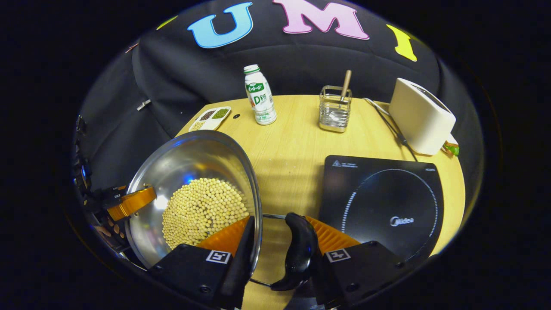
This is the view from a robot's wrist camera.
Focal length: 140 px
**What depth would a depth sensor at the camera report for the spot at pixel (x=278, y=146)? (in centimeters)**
around 34.1 cm

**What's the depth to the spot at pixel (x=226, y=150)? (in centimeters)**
around 16.1 cm

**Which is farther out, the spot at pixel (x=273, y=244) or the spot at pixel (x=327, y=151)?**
the spot at pixel (x=327, y=151)

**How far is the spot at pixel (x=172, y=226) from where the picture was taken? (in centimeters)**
around 14.9 cm

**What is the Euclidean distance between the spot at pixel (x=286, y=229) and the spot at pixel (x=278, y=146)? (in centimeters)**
around 21.9 cm

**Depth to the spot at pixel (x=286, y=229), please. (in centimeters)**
around 20.7 cm

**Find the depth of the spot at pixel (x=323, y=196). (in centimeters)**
around 19.0 cm

